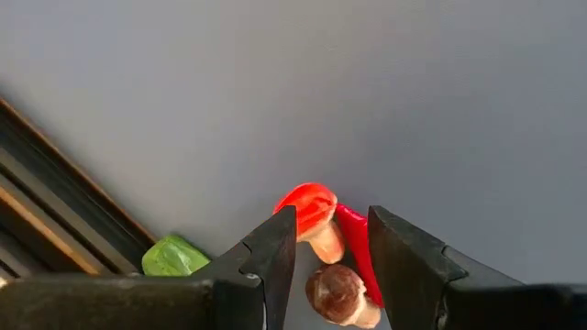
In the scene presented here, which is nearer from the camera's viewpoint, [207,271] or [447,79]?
[207,271]

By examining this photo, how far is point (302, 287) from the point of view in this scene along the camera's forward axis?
0.511 ft

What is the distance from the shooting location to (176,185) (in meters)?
0.154

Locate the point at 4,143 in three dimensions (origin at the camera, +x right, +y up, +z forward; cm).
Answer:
(-14.9, 1.3, 15.0)

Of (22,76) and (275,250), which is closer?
(275,250)

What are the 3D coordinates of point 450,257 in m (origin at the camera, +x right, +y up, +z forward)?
(0.035, -0.020, 0.066)

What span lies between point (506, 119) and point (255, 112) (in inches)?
4.10

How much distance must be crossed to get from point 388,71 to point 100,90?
136 mm

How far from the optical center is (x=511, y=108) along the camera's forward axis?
4.56 inches

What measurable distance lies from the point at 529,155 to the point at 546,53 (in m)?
0.039

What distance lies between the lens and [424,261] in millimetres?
64

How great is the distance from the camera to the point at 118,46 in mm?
137

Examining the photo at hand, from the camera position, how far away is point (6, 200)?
0.157 metres

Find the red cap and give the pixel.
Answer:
(295,203)

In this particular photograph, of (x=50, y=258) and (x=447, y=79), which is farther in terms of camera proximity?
(x=50, y=258)

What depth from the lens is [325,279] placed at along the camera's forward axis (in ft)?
0.419

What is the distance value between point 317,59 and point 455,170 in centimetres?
7.6

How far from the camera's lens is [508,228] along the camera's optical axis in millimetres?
130
